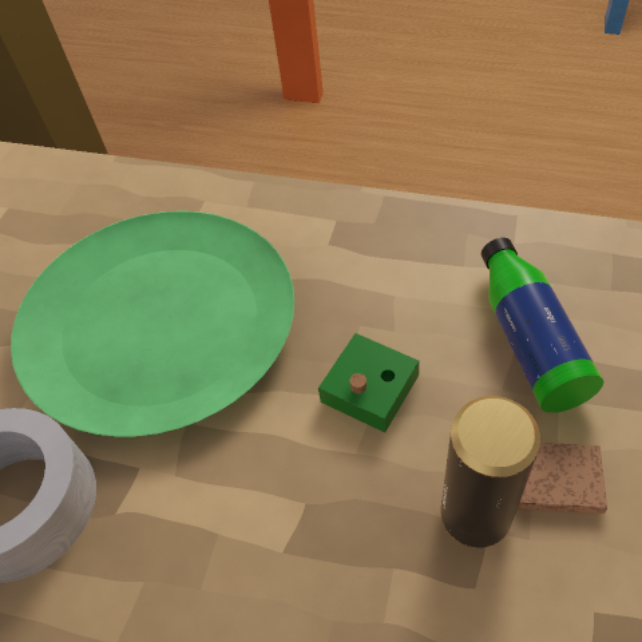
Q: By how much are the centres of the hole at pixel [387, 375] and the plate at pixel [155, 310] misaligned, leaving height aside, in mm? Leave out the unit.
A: 213
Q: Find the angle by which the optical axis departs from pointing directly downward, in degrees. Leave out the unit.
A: 36
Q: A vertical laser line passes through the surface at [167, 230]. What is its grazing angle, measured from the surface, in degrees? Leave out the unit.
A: 67
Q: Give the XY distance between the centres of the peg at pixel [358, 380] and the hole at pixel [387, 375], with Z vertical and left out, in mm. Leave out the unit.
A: 25
